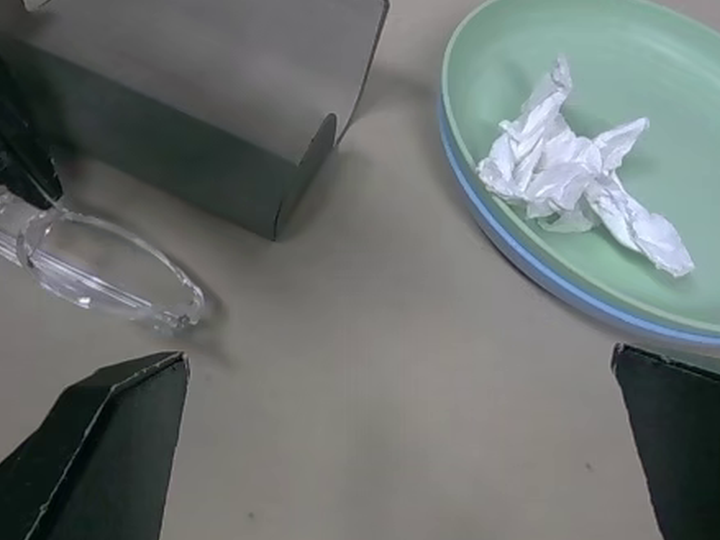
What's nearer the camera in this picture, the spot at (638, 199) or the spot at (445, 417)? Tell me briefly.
The spot at (445, 417), by the look of it.
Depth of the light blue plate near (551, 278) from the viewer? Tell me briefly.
24.1 centimeters from the camera.
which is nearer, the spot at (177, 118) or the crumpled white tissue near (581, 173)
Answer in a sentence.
That's the spot at (177, 118).
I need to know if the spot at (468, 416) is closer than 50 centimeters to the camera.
yep
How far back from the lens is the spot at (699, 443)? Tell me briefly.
Roughly 8.0 centimeters.
